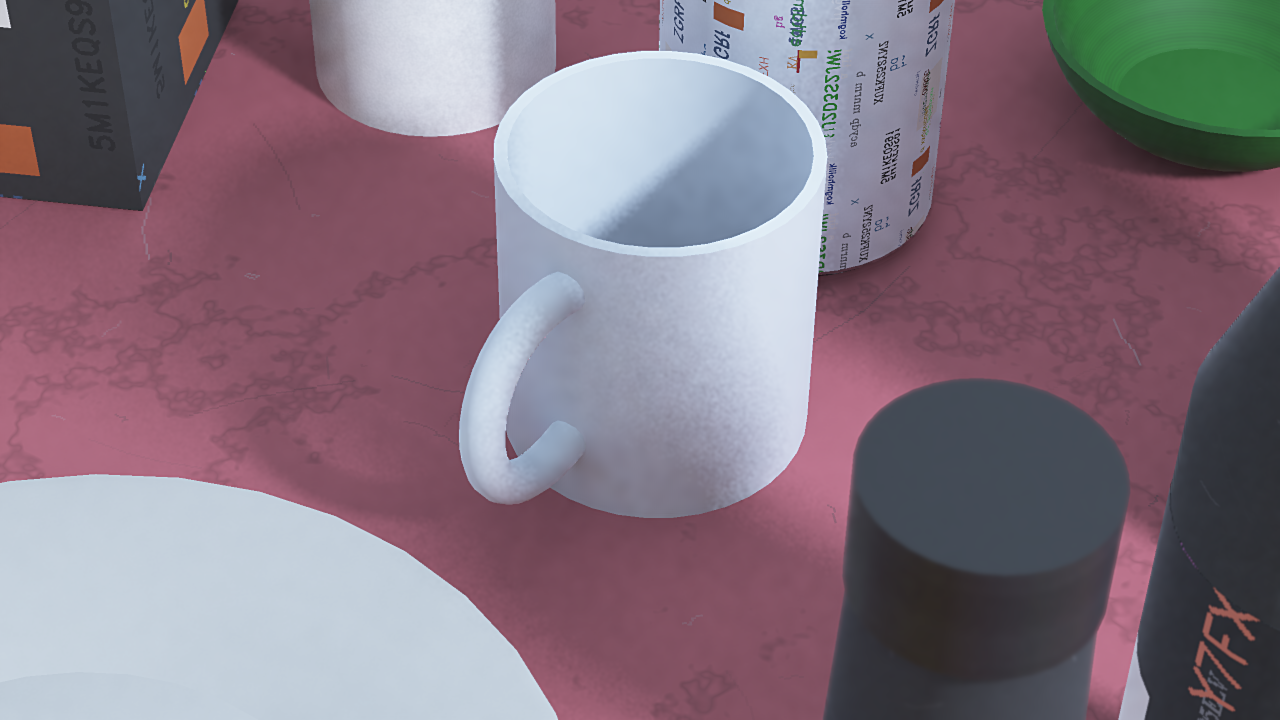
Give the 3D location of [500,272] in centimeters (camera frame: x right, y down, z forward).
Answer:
(-3.2, -2.0, 56.9)

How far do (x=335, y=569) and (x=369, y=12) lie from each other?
18.1 centimetres

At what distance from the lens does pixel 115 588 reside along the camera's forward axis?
0.551 m

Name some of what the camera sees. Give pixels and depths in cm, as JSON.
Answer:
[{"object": "mug", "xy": [648, 329], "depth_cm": 54.2}]

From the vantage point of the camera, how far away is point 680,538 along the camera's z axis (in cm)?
57.8

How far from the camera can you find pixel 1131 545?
0.578m

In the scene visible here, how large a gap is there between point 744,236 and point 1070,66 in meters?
0.167

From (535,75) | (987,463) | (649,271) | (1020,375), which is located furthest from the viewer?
(535,75)

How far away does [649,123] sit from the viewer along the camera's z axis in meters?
0.593

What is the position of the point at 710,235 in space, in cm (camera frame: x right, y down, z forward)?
(1.7, -3.1, 61.4)

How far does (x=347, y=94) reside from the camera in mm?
690

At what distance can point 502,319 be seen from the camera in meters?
0.530

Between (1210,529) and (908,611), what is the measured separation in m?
0.156

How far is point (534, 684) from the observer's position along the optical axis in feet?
1.716

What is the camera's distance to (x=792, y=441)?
0.593 metres

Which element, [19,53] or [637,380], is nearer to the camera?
[637,380]

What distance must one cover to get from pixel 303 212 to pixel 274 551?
138 mm

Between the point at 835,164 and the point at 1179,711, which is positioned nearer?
the point at 1179,711
